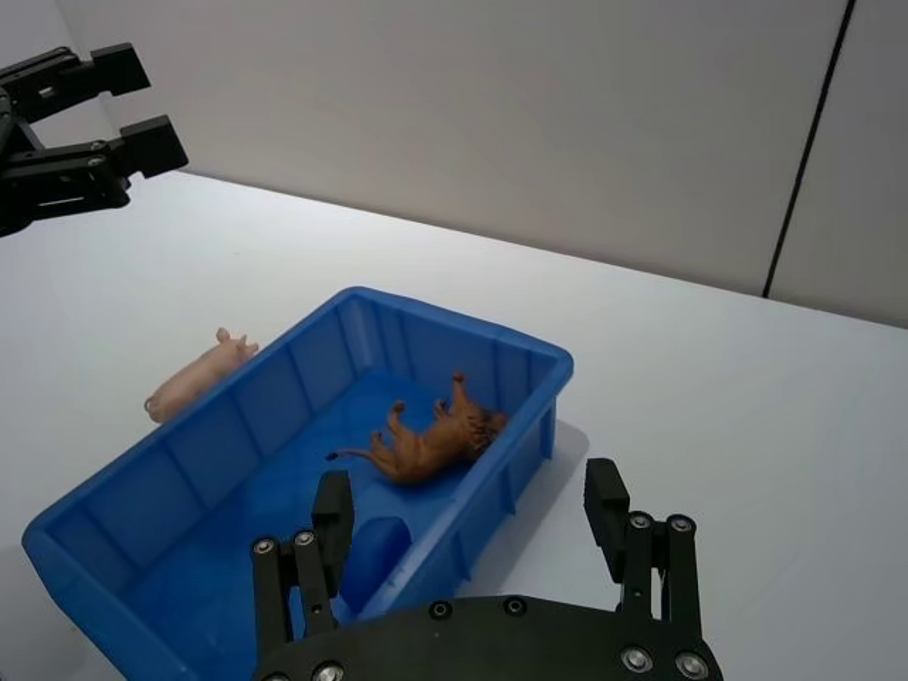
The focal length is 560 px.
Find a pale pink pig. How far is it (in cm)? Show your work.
Pixel: (196, 376)
Edge pixels: (147, 411), (245, 335)
Span in pixels = sqrt((245 - 147)^2 + (411 - 335)^2) = 124 px
True span ≈ 8.4 cm
Depth = focal length * true span / span in pixels = 560 * 8.4 / 124 = 37.9 cm
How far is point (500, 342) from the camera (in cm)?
34.2
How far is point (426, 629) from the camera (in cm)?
10.8
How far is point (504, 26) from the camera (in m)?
0.466
